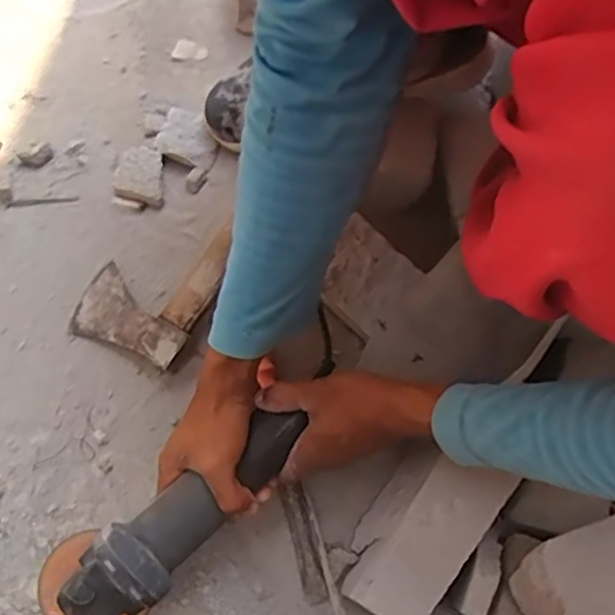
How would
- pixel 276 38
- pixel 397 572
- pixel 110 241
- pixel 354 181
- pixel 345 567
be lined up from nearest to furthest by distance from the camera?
pixel 276 38 < pixel 354 181 < pixel 397 572 < pixel 345 567 < pixel 110 241

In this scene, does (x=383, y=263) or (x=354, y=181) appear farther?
(x=383, y=263)

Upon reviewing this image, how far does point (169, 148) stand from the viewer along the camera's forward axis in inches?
27.94

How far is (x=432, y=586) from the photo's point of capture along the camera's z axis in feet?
1.691

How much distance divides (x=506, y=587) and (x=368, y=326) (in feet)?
0.818

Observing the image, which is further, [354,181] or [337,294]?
[337,294]

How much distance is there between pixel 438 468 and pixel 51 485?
354 millimetres

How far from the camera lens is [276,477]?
546 millimetres

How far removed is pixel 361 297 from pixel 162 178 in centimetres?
25.2

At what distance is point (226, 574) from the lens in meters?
0.565

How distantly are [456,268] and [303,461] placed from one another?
0.646 ft

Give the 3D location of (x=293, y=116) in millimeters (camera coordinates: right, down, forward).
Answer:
(-11, -116, 432)

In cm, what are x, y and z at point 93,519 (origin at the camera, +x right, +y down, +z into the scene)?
(-19.9, 19.6, 56.7)

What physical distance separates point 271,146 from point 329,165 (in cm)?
4.0

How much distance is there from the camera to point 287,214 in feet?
1.525

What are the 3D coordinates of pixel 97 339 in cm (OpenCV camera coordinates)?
(-20.9, 3.2, 63.1)

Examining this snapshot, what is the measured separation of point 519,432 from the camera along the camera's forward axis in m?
0.423

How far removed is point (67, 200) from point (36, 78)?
158mm

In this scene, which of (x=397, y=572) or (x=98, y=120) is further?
(x=98, y=120)

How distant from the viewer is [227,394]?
508 mm

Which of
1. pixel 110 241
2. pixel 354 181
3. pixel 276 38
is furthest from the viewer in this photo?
pixel 110 241

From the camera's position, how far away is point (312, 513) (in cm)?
58.1

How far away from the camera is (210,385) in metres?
0.510
